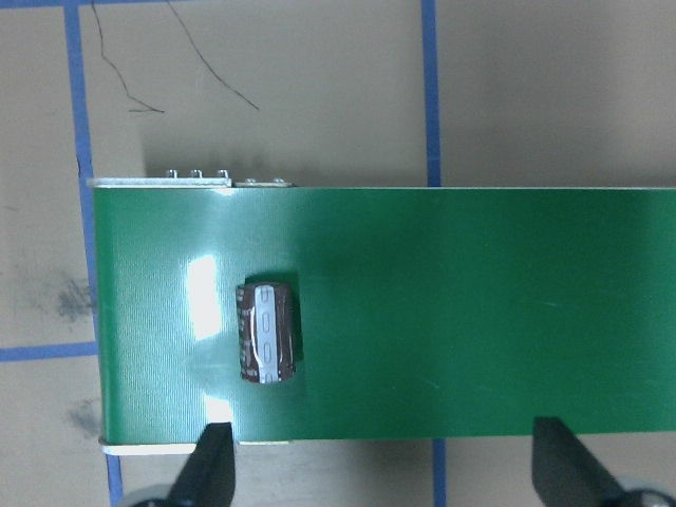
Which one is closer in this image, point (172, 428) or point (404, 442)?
point (172, 428)

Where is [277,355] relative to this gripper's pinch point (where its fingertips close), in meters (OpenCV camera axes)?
(-0.049, 0.001, 0.121)

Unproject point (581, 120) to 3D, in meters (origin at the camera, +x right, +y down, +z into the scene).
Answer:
(0.173, -0.095, 0.353)

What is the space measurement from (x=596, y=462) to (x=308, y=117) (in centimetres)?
28.2

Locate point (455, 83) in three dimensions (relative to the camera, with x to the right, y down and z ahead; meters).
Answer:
(0.080, -0.120, 0.347)

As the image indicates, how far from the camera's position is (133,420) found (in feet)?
0.95

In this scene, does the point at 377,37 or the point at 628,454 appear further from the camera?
the point at 628,454

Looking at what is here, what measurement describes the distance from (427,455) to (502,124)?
0.830 ft

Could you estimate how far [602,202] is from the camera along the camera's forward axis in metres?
0.29

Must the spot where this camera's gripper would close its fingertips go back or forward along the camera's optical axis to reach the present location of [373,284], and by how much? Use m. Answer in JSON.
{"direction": "forward", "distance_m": 0.132}

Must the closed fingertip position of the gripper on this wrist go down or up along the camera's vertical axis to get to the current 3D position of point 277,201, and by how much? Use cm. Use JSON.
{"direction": "up", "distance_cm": 8.8}

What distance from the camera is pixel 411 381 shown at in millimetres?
297

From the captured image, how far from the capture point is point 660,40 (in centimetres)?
35.1

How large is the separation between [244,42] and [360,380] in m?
0.24

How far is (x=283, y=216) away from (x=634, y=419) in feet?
0.83

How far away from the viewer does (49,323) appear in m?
0.35

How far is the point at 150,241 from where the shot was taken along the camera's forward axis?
28.0 centimetres

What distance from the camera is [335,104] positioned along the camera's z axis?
1.129 feet

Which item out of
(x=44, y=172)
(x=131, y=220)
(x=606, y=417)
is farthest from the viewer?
(x=44, y=172)

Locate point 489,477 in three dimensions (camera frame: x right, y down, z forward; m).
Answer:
(0.113, 0.173, 0.375)

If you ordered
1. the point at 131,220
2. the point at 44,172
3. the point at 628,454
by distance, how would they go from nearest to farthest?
the point at 131,220
the point at 44,172
the point at 628,454

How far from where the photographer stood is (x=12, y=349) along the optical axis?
1.144 feet

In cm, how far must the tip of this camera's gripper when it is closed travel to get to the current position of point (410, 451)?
23.3

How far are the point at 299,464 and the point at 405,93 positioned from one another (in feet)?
0.93

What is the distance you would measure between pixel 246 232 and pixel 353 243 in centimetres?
6.3

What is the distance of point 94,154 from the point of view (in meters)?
0.34

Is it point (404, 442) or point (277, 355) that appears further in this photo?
point (404, 442)
